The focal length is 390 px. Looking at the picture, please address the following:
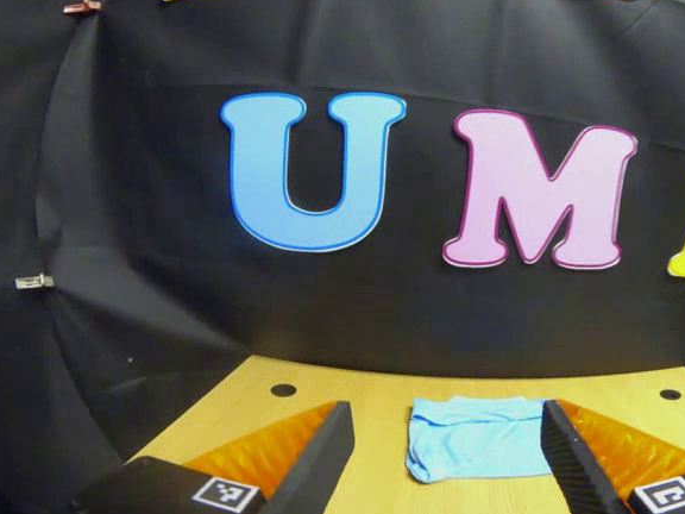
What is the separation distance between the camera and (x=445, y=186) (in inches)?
24.78

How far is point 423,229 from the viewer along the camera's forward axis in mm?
662

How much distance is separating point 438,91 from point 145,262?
2.430 ft

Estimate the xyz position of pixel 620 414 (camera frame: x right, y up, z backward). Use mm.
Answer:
(503, -366, -530)

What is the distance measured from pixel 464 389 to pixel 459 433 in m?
0.171

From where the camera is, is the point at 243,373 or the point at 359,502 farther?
the point at 243,373

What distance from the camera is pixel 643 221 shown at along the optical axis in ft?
1.824

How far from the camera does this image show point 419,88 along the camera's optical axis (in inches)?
23.54

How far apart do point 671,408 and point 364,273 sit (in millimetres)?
712

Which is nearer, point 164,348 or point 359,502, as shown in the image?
point 359,502

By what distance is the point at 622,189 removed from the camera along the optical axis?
55.3 cm

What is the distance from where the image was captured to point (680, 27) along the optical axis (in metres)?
0.423

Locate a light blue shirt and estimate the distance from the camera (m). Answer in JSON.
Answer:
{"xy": [475, 438], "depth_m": 0.548}

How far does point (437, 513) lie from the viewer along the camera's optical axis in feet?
1.274

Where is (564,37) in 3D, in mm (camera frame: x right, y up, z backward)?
(384, 475, -511)

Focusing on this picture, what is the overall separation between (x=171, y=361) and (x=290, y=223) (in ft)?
1.613

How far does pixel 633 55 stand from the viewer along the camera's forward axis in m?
0.479

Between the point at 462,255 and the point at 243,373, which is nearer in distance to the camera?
the point at 462,255
